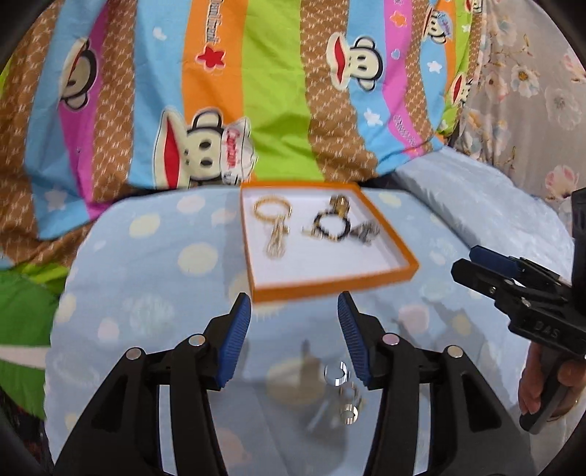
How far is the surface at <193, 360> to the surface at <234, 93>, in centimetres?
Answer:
47 centimetres
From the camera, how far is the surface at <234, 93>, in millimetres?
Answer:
385 millimetres
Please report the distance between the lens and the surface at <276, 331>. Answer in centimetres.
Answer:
20 centimetres
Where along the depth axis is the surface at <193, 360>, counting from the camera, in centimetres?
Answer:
6 centimetres
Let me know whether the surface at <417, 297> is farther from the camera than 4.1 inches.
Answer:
yes
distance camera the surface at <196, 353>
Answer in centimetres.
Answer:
7 centimetres
